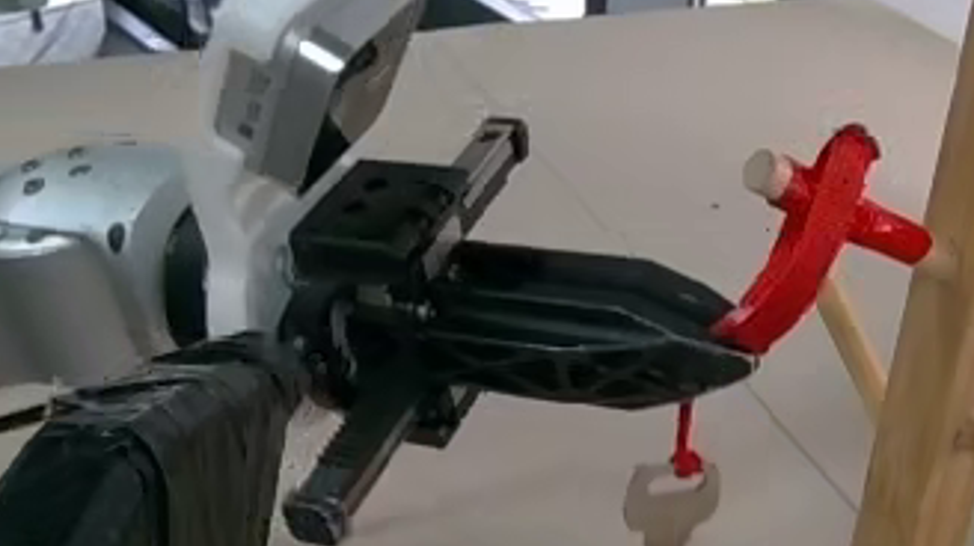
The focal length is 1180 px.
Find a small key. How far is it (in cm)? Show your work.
Position in the image: (669, 508)
Edge pixels: (623, 514), (690, 539)
Apparent size = sqrt((690 - 623)^2 + (539 - 514)^2) = 72 px
True size: about 2.3 cm
Depth = focal length * true size / apparent size = 1180 * 2.3 / 72 = 37.7 cm
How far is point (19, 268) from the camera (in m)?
0.277
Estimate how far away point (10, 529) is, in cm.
6.6
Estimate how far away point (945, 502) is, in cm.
27.1
